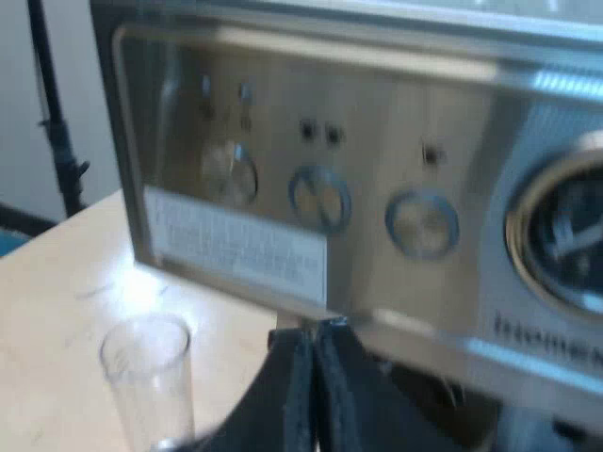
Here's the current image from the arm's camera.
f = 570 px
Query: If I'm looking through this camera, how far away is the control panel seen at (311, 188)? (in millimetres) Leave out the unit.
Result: 164
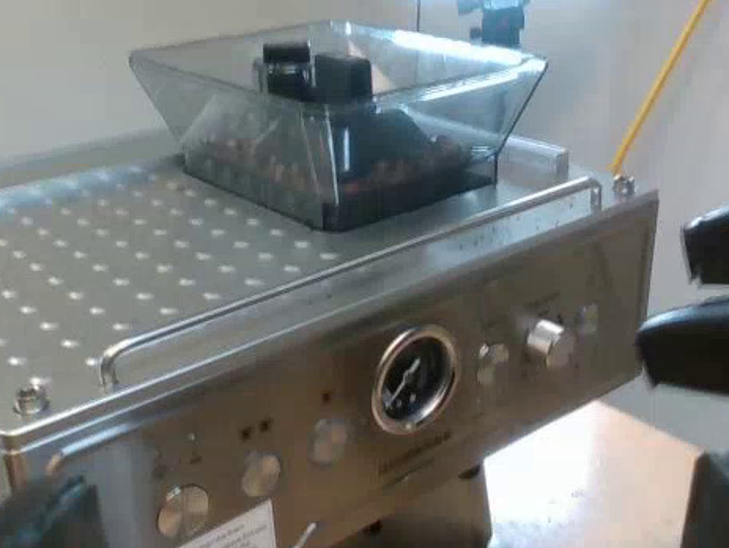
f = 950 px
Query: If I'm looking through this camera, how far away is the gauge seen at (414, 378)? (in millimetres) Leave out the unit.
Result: 367
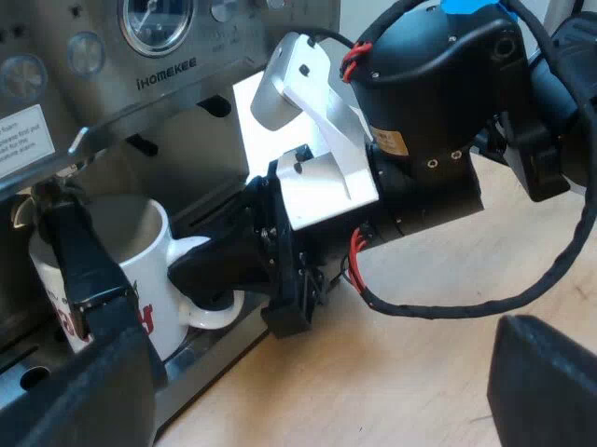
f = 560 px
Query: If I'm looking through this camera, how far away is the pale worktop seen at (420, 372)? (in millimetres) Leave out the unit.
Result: 454
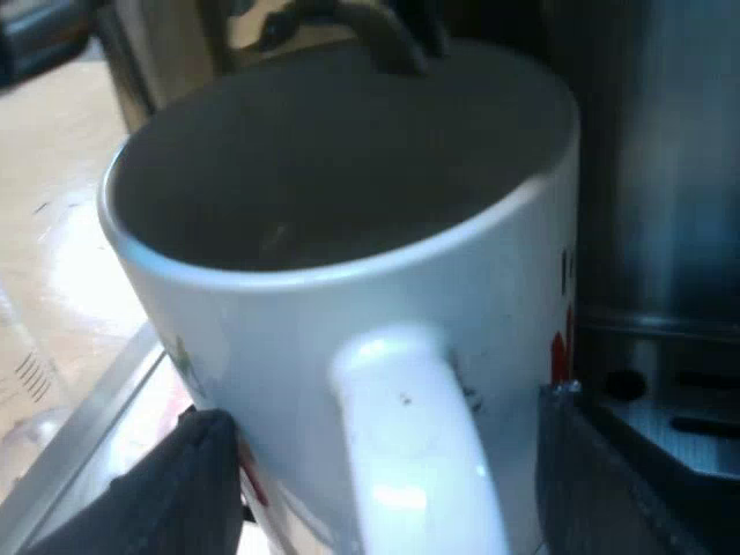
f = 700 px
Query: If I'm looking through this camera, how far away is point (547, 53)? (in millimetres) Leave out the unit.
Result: 156
